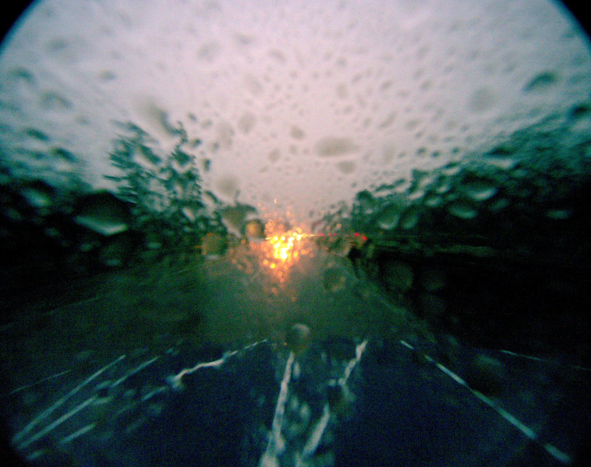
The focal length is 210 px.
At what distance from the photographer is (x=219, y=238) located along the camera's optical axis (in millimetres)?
48248

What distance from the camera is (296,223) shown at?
426cm

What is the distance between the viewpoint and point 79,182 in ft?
125

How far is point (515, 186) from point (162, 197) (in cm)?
6613

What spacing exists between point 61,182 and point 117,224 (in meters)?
12.7

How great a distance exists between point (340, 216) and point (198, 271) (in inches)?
350

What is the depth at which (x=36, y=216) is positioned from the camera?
1104 centimetres

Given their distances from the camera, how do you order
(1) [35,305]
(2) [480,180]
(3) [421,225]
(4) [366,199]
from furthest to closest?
1. (4) [366,199]
2. (3) [421,225]
3. (2) [480,180]
4. (1) [35,305]

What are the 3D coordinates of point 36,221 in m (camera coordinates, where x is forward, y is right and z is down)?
(11.02, -13.80, -0.74)

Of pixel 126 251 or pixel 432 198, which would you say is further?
pixel 432 198

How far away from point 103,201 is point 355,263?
1703 centimetres

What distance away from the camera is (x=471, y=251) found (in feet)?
15.0

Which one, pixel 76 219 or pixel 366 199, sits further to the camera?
pixel 366 199

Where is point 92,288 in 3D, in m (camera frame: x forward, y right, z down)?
(7.58, -7.47, 1.91)

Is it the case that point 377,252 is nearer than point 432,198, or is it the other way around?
point 377,252

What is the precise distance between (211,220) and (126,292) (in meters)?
42.1

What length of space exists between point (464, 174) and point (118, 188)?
7078 cm

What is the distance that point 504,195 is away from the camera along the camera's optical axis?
1227 inches

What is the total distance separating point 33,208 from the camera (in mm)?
11199

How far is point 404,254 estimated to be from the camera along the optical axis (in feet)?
27.4

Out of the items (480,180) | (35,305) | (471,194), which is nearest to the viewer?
(35,305)

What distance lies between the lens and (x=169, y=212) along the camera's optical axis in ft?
159

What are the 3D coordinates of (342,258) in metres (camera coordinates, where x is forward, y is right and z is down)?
(13.17, 2.89, 1.42)
